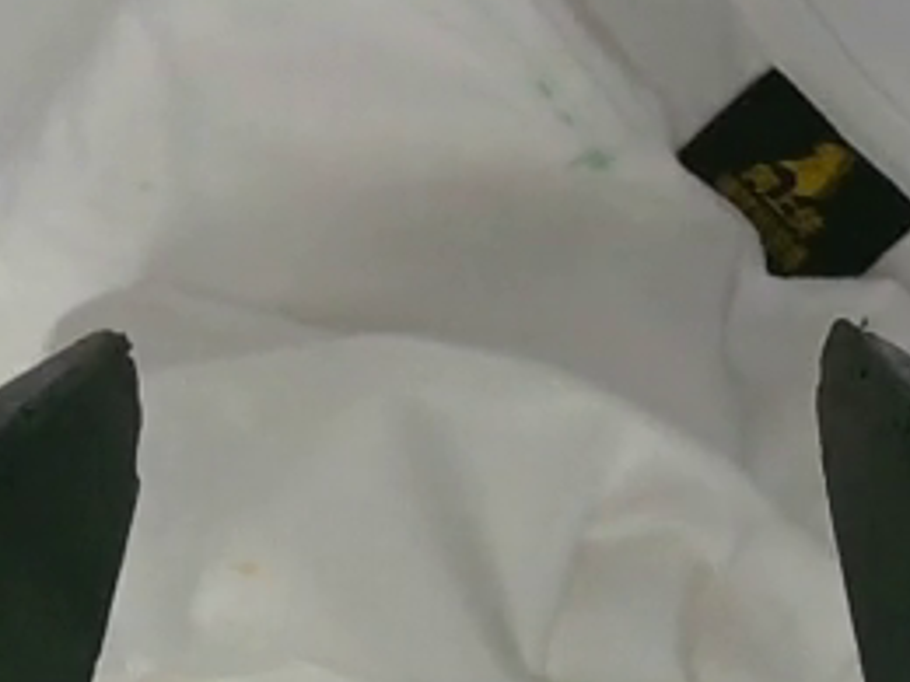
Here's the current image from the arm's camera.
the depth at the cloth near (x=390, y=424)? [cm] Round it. 24 cm.
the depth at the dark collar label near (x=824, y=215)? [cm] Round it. 24 cm.
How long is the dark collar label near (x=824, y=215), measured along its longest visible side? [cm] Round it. 4 cm.
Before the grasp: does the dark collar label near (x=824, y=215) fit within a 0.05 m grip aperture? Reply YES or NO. YES.
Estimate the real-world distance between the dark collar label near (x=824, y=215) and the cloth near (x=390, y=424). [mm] 84 mm.
